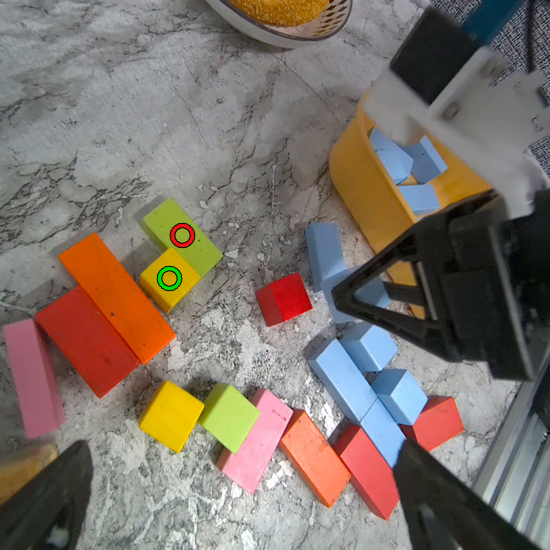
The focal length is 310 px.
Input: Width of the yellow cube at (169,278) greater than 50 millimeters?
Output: no
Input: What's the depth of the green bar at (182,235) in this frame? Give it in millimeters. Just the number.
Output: 228
